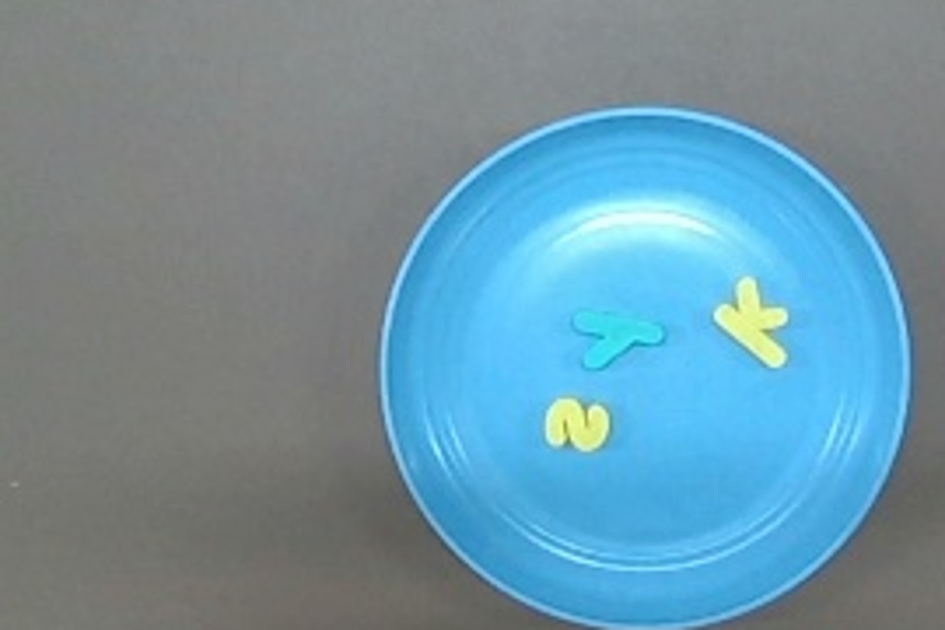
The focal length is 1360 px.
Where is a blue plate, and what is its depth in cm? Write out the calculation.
Location: (642, 330)
Opposite edges: (383, 369), (908, 369)
Span in the image = 908 - 383 = 525 px
Real span ≈ 19.6 cm
Depth = focal length * real span / span in the image = 1360 * 19.6 / 525 = 50.8 cm
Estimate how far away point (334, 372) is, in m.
0.54
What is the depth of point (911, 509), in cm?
53.5
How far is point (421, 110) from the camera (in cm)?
52.5
